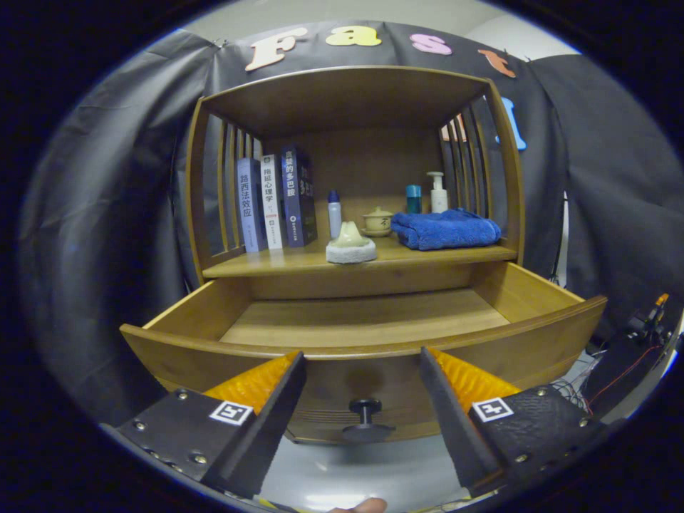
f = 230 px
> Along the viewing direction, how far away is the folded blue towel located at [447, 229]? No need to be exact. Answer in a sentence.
Its depth is about 346 mm.
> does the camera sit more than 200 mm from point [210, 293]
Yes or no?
yes
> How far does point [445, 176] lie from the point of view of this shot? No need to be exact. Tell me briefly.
Looks like 575 mm.
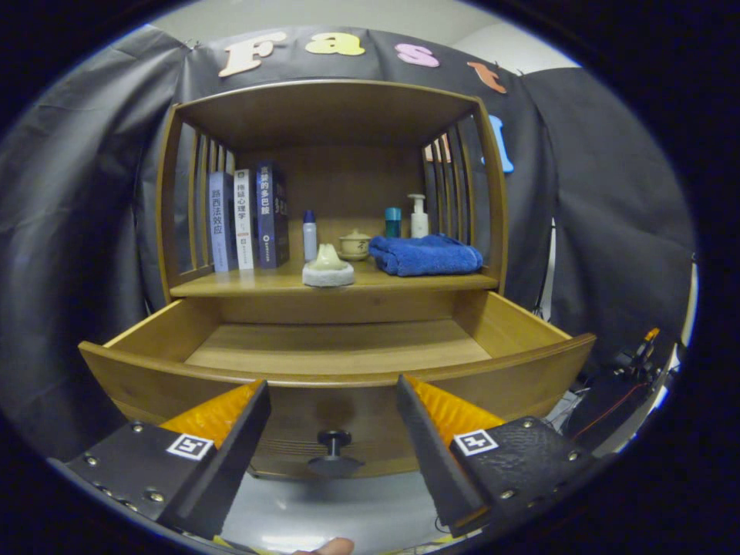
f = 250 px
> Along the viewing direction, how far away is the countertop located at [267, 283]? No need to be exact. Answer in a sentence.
Its depth is about 361 mm.
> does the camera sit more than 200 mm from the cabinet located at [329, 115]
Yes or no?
yes
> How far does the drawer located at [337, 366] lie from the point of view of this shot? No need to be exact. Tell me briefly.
Looks like 345 mm.
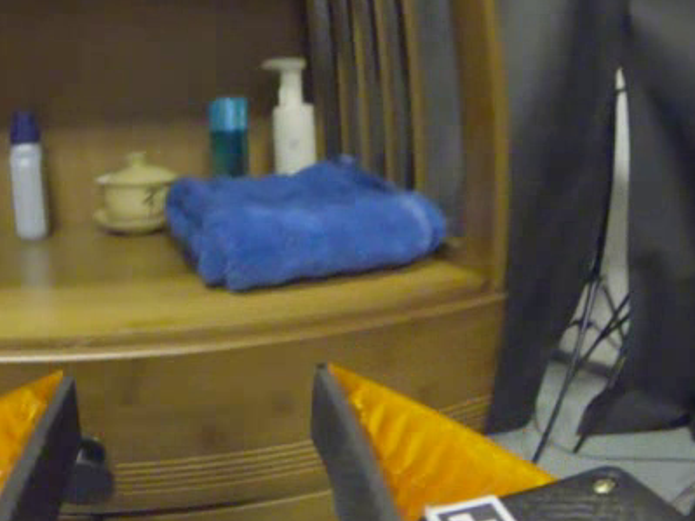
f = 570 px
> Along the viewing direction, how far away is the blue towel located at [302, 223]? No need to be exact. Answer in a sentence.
Its depth is about 361 mm.
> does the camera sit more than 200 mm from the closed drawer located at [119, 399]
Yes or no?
yes
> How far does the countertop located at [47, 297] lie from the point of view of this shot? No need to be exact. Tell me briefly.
Looks like 334 mm.
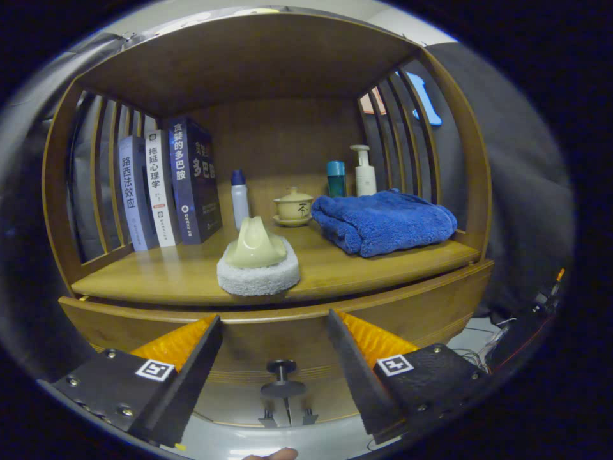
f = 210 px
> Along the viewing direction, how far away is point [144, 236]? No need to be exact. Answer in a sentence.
Its depth is about 288 mm.
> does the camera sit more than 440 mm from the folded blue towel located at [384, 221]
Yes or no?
no
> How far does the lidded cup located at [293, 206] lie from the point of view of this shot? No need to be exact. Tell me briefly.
Looks like 388 mm.
